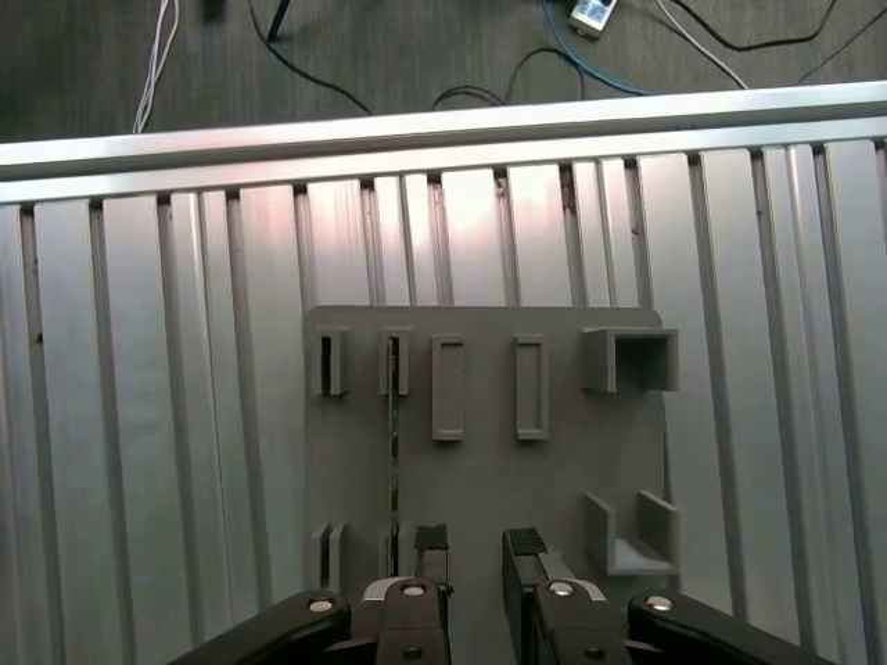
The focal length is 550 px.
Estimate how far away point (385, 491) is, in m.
0.311
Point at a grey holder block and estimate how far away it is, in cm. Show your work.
Position in the image: (647, 550)
Edge pixels: (585, 535), (677, 532)
Span in pixels = sqrt((677 - 585)^2 + (535 - 532)^2) = 92 px
Real span ≈ 4.8 cm
Distance = focal length * real span / span in pixels = 550 * 4.8 / 92 = 28.7 cm
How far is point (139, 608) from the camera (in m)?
0.311
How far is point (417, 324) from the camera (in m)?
0.313
